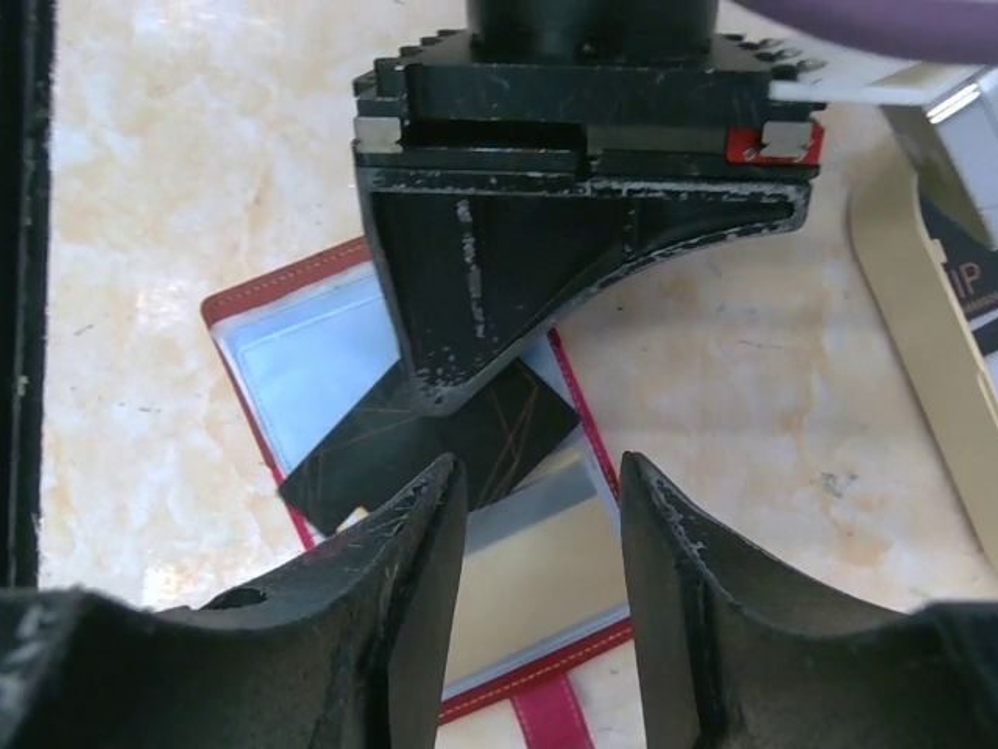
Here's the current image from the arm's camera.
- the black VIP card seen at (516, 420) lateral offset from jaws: 0.010 m left
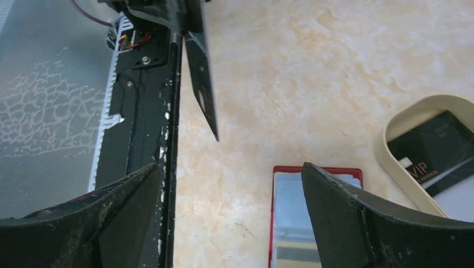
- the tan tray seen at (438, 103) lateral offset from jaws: 0.224 m right
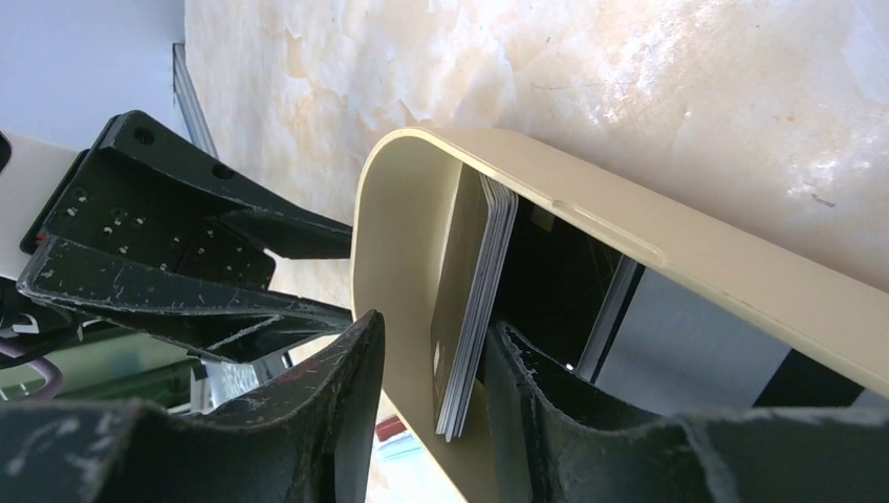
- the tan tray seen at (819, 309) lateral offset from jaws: 0.060 m right
